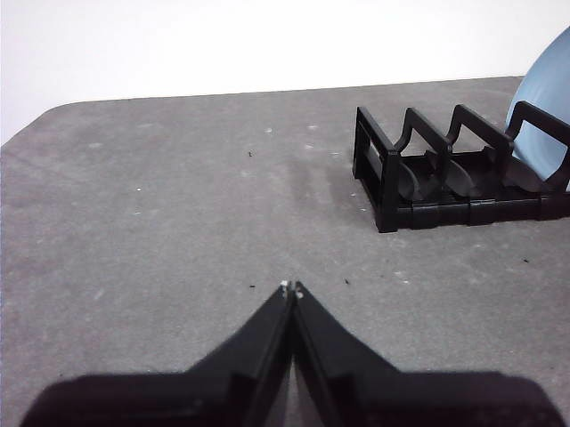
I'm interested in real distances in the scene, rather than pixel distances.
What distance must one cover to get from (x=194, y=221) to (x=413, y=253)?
20.4cm

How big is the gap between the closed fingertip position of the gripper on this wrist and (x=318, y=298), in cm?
17.1

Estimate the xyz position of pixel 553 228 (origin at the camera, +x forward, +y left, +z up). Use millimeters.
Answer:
(366, -235, -13)

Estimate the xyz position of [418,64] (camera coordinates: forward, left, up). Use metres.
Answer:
(0.774, -0.240, 0.286)

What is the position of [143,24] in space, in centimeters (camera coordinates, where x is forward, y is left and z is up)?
(68.8, 25.1, 32.2)

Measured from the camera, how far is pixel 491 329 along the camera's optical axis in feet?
0.89

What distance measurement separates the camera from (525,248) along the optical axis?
1.122 feet

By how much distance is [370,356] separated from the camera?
85 mm

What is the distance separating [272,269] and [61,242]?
0.644 feet

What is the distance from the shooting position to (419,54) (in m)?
0.77

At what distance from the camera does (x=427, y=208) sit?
365mm

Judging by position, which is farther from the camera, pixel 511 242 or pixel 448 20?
pixel 448 20

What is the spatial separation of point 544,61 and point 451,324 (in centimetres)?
33.9

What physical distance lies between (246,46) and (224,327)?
23.11 inches

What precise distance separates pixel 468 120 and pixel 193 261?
300mm

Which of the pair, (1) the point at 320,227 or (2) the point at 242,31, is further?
(2) the point at 242,31

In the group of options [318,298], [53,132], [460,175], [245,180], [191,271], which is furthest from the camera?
[53,132]

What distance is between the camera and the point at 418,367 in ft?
0.81

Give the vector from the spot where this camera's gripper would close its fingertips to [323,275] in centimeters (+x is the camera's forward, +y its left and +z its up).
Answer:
(18.7, -2.5, -2.2)

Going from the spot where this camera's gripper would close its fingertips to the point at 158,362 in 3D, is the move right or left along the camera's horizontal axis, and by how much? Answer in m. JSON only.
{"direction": "left", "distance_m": 0.084}

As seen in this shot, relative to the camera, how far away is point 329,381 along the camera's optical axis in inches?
2.86

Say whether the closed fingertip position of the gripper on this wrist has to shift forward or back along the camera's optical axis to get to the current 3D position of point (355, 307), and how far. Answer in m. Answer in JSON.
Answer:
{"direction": "forward", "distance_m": 0.158}

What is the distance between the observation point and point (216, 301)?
0.30m

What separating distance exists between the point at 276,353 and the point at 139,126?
59.3 cm

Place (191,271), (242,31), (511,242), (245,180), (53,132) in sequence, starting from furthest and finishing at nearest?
(242,31)
(53,132)
(245,180)
(511,242)
(191,271)

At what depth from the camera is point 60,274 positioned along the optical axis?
1.077ft

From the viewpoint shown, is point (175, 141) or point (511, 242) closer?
point (511, 242)
